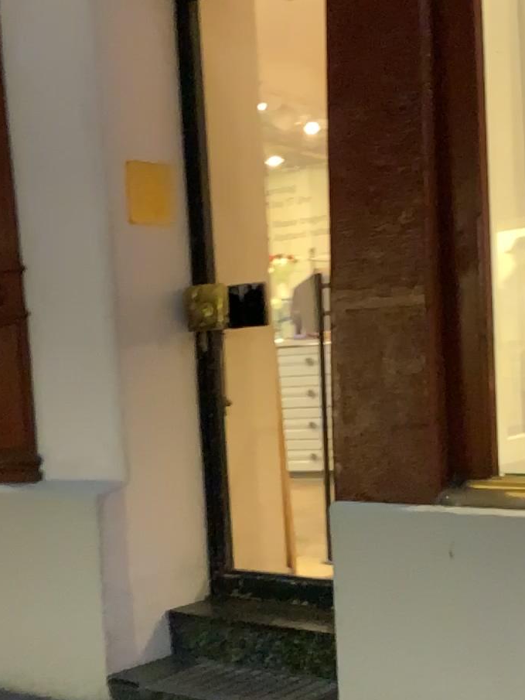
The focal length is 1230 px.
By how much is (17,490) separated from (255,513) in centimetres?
85

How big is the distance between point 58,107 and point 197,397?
1088 mm

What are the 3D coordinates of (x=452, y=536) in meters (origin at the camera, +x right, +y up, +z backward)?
(0.46, -0.45, -2.98)

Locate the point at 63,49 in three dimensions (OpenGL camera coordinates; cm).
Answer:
(-64, 96, -399)

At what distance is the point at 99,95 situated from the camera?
13.1 ft

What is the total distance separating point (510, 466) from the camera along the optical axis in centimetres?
311

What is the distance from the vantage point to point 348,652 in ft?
10.1

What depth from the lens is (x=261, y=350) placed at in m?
4.34

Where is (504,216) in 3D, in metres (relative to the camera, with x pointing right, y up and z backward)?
(0.61, 0.33, -3.14)

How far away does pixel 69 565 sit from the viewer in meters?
3.90

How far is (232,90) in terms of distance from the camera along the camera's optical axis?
449 centimetres

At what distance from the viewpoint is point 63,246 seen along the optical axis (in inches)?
159

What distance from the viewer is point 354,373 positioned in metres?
3.11

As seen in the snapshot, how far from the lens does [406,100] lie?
3072 mm
